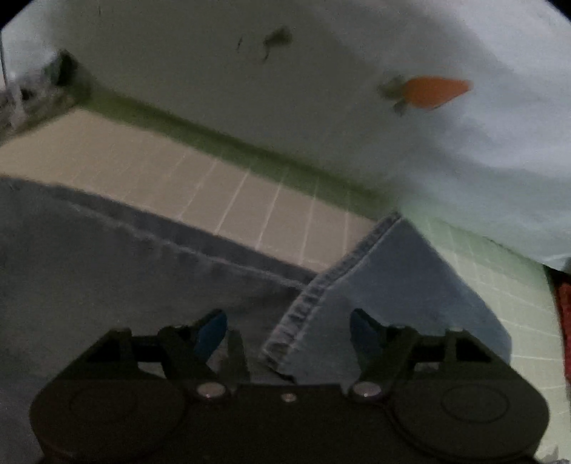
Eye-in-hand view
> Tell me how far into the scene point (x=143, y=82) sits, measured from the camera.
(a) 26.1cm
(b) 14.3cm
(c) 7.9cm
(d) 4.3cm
(a) 26.1cm
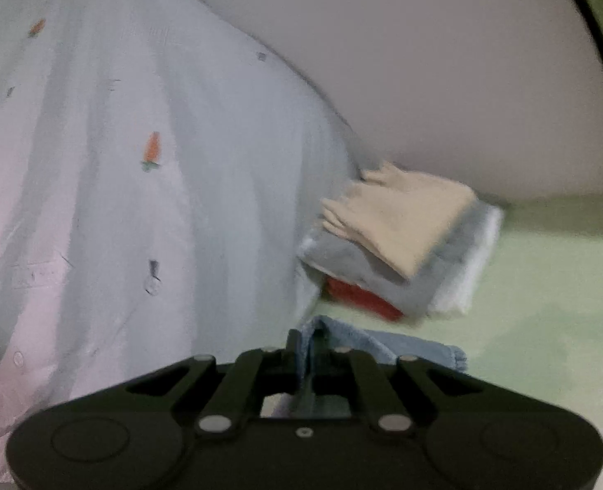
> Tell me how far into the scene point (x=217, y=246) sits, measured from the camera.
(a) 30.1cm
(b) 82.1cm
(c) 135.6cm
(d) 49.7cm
(d) 49.7cm
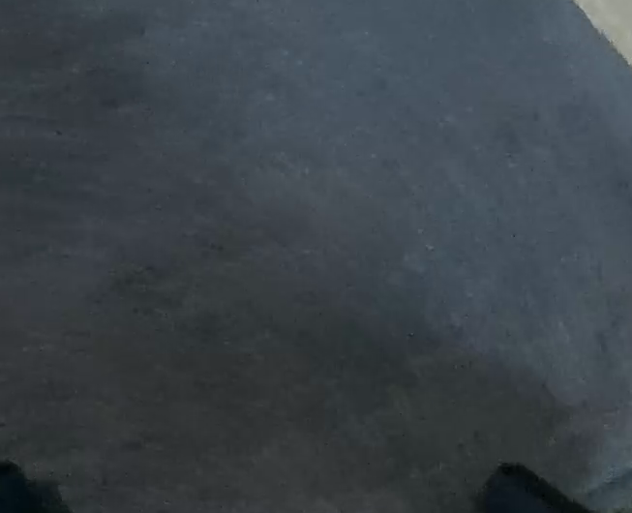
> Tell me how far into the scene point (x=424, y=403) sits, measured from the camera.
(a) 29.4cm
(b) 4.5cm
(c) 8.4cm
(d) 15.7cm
(d) 15.7cm
